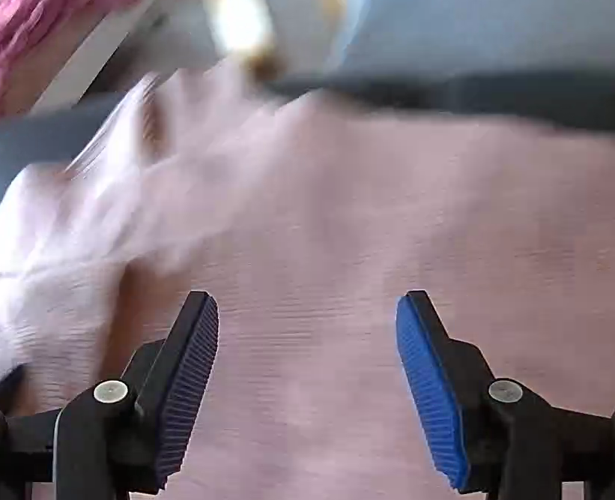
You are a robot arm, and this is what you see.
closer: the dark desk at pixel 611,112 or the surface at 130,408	The surface at 130,408.
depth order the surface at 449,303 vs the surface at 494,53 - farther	The surface at 494,53.
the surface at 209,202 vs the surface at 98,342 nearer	The surface at 98,342.
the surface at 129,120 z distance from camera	0.331 meters.
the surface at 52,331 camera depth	0.214 meters.
